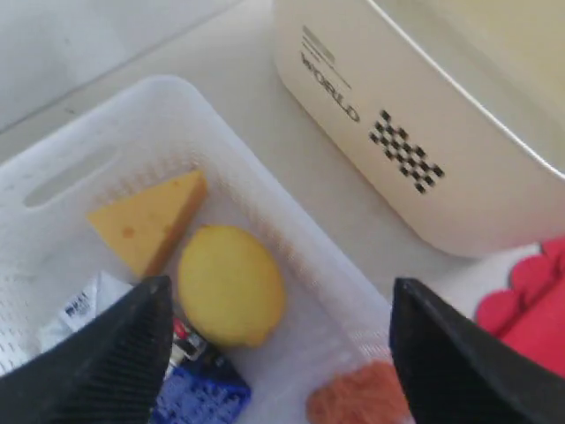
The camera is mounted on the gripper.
- Which word wrongly describes where the lemon is relative to the cheese, right or left?
- Left.
- Starting above the cheese, does the gripper need to move left in the image to reach the lemon?
- No.
